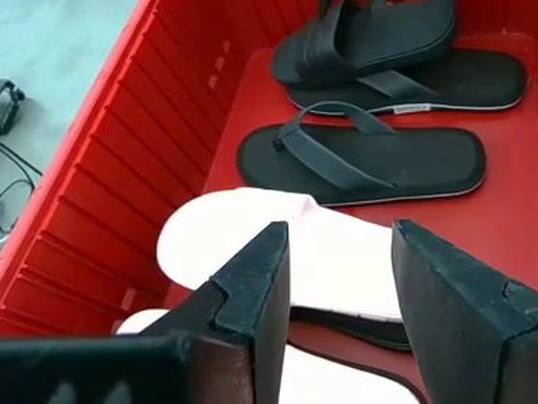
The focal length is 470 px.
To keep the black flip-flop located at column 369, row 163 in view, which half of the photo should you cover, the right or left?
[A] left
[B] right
A

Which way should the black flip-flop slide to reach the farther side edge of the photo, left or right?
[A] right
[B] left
B

